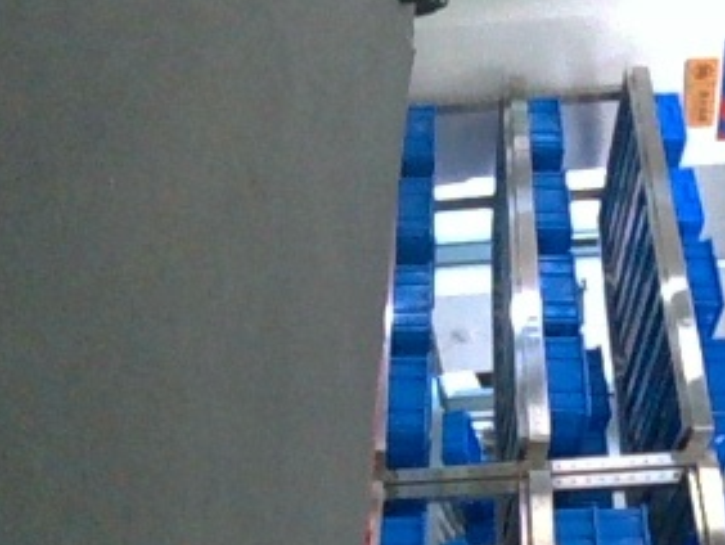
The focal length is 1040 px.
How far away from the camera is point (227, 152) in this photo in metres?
0.609

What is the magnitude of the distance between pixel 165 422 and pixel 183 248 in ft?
0.298

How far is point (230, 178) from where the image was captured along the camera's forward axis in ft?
2.002

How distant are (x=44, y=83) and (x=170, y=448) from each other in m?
0.170

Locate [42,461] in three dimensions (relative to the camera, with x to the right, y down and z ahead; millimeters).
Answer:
(-105, 64, 364)

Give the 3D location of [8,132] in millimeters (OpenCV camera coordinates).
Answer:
(-112, -45, 365)

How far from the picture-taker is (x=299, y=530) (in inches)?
27.21

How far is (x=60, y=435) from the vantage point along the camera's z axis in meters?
0.377

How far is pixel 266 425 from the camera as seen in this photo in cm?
63.7

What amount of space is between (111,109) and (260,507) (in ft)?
0.856

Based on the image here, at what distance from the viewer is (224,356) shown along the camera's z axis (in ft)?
1.868

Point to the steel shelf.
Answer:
[525, 327]

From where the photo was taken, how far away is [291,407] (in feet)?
2.280

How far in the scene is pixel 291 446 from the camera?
0.687 m
